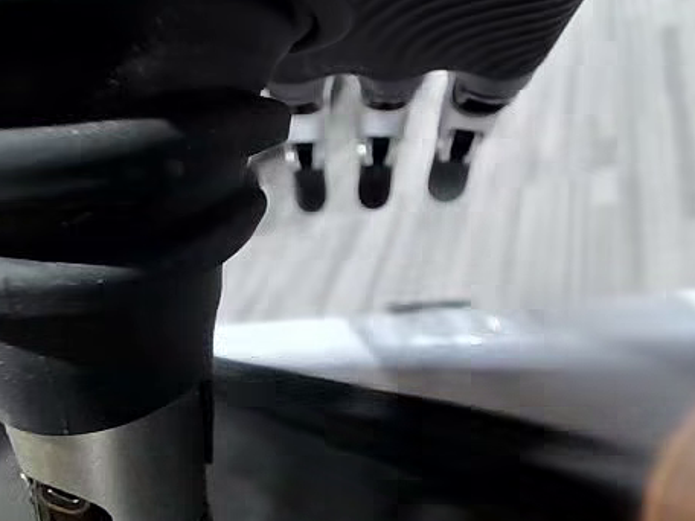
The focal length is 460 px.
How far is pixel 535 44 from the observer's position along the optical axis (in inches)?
3.45

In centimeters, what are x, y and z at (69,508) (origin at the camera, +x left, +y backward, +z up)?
(4.4, -7.1, -4.0)

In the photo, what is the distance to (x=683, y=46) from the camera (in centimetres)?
92.9

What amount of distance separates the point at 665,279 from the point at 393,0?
75.5 cm

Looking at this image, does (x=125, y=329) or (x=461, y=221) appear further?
(x=461, y=221)

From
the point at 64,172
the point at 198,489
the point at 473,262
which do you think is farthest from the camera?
the point at 473,262

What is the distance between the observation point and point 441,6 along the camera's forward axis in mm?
72

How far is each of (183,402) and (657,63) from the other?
1142mm

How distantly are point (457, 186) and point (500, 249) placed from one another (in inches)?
28.32

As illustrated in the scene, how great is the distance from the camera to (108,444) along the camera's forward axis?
6.9 cm

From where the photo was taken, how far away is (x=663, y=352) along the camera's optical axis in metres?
0.116

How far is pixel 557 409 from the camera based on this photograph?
0.113 meters

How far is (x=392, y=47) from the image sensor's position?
8.6 cm

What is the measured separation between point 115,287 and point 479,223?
0.911 m

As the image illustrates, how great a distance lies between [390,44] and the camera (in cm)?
8.5

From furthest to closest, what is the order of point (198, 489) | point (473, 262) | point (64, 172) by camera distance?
point (473, 262) → point (198, 489) → point (64, 172)

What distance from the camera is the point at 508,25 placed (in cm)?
7.8

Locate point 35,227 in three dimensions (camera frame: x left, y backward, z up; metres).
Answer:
(0.037, -0.052, 0.004)

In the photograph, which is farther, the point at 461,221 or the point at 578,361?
the point at 461,221

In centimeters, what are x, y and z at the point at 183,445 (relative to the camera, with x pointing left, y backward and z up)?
(3.0, -8.2, -3.4)

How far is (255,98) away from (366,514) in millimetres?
104

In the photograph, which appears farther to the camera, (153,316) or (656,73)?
(656,73)

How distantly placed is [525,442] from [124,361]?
8.8 centimetres
